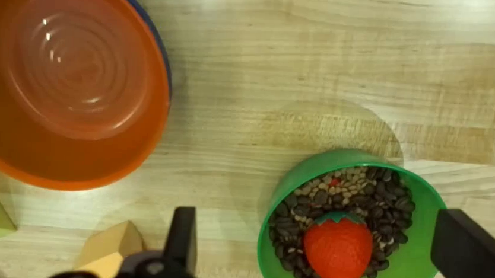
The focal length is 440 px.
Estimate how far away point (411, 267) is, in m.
0.298
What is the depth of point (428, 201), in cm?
27.5
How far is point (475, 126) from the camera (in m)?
0.287
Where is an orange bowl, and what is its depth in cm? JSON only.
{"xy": [47, 72], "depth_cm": 26.2}
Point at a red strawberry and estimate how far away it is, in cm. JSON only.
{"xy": [337, 241], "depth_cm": 27.3}
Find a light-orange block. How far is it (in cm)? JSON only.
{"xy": [113, 244], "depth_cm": 29.7}
